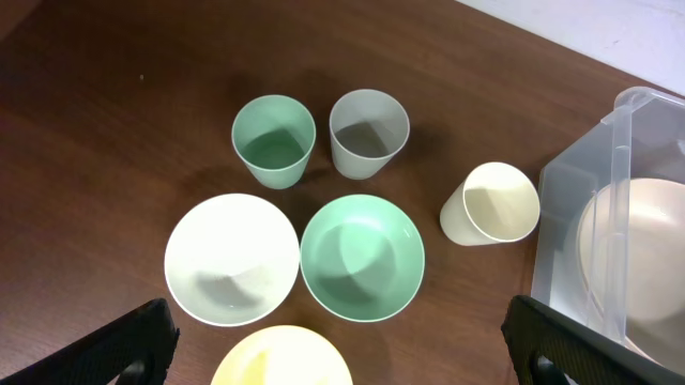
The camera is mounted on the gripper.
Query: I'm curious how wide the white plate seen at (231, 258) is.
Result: around 0.119 metres
